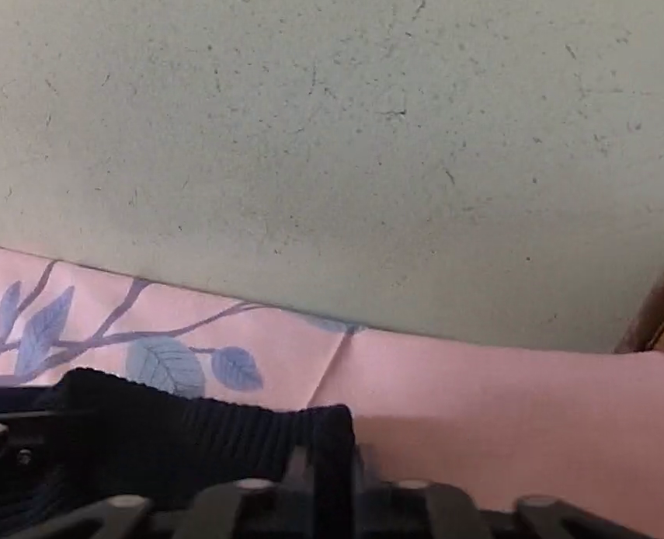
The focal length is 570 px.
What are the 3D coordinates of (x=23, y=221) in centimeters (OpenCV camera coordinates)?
(-14.9, -2.6, 24.8)

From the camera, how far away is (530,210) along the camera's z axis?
0.527 ft

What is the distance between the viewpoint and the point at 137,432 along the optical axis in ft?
0.538

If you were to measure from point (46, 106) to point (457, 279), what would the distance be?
0.545 ft

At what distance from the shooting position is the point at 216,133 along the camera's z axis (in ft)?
0.592

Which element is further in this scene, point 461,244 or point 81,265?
point 81,265

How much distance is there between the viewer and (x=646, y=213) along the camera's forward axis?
145 millimetres

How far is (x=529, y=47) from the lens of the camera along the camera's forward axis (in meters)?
0.124

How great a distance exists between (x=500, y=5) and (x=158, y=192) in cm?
14.2

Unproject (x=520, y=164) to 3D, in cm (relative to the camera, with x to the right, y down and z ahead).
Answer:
(5.2, -3.0, 15.0)

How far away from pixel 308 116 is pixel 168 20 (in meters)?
0.051

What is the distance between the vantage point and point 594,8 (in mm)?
109

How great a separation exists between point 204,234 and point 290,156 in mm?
58

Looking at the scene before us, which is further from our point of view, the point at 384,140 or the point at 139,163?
the point at 139,163

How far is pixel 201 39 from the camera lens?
154 mm

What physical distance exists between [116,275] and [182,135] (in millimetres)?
93

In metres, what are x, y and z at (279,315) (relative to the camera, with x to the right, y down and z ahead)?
(-0.021, 0.018, 0.223)

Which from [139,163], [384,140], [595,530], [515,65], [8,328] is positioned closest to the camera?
[595,530]

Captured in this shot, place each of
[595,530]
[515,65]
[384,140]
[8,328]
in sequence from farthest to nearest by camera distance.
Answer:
[8,328], [384,140], [515,65], [595,530]

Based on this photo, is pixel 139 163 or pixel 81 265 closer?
pixel 139 163

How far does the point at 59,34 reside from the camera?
0.166 m

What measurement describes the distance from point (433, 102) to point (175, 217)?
11.4cm

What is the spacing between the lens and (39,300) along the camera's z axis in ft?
0.844
